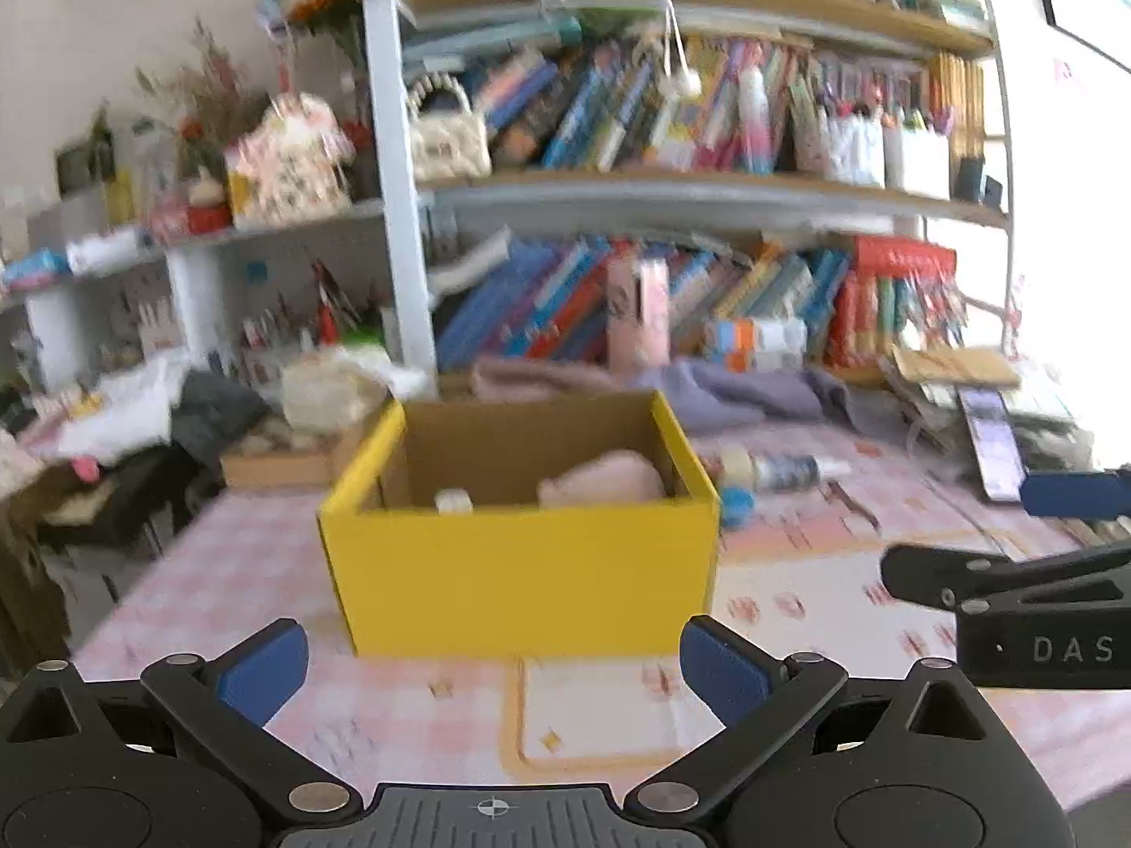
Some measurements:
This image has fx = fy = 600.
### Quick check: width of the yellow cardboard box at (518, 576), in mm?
around 239 millimeters

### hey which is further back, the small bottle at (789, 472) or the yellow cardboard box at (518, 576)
the small bottle

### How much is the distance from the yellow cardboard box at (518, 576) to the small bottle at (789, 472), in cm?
around 35.5 centimeters

